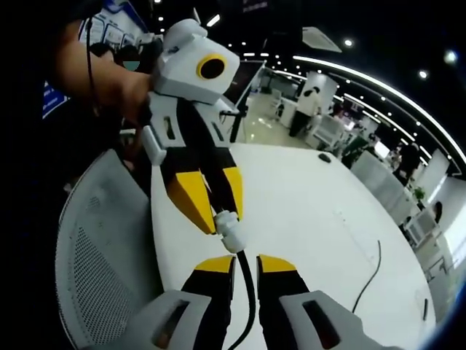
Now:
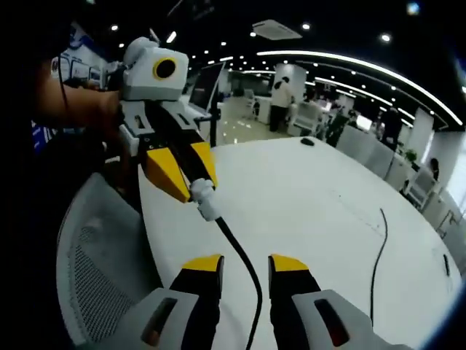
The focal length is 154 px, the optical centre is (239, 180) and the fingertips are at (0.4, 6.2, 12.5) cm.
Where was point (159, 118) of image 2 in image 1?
[191, 125]
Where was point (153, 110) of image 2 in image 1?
[186, 113]
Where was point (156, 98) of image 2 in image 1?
[192, 97]
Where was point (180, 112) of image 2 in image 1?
[214, 121]
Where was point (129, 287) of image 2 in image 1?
[129, 274]
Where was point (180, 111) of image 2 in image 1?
[215, 118]
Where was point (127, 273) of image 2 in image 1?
[127, 257]
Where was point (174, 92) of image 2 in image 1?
[213, 95]
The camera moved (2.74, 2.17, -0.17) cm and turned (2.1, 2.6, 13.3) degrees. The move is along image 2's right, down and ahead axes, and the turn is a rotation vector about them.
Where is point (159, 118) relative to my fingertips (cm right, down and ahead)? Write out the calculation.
In image 1: (191, 125)
Lens distortion: too large to triangulate
Estimated depth: about 15.0 cm
Right of the camera: about -9.3 cm
Down from the camera: about -7.2 cm
Offset = (right, down, depth) - fingertips = (-9.3, -7.2, 15.0) - (0.4, 6.2, 12.5) = (-9.7, -13.4, 2.5) cm
Between the fingers? no
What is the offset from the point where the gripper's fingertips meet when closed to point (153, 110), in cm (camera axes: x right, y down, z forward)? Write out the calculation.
In image 1: (186, 113)
Lens distortion: too large to triangulate
Estimated depth: about 14.7 cm
Right of the camera: about -10.2 cm
Down from the camera: about -8.3 cm
Offset = (right, down, depth) - fingertips = (-10.2, -8.3, 14.7) - (0.4, 6.2, 12.5) = (-10.6, -14.5, 2.2) cm
Between the fingers? no
